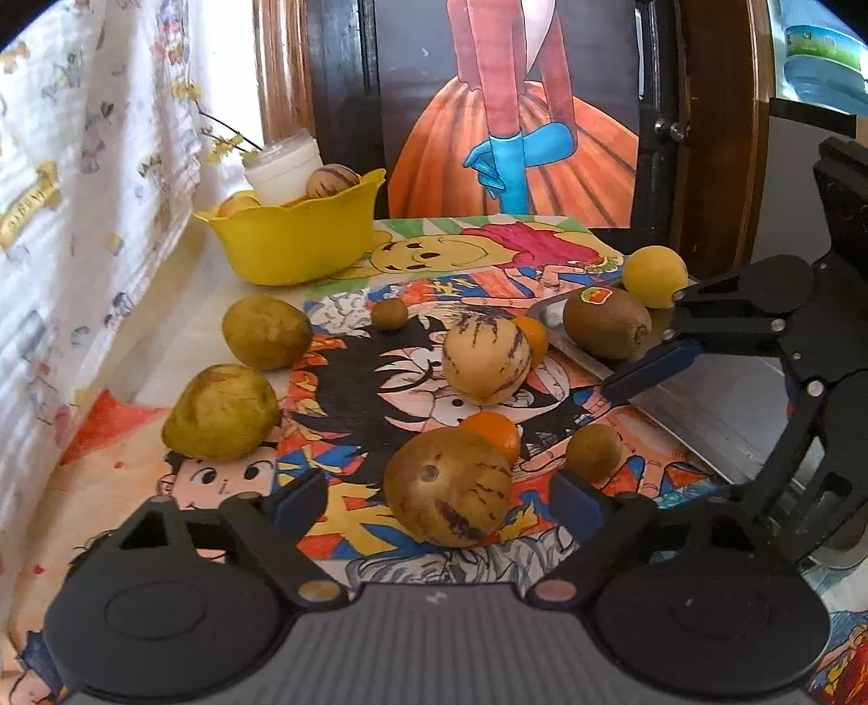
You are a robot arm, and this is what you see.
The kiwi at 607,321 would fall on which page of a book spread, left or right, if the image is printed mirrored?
left
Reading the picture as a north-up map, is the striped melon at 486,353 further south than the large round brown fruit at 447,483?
no
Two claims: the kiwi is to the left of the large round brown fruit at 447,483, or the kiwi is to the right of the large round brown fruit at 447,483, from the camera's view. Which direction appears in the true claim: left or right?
right
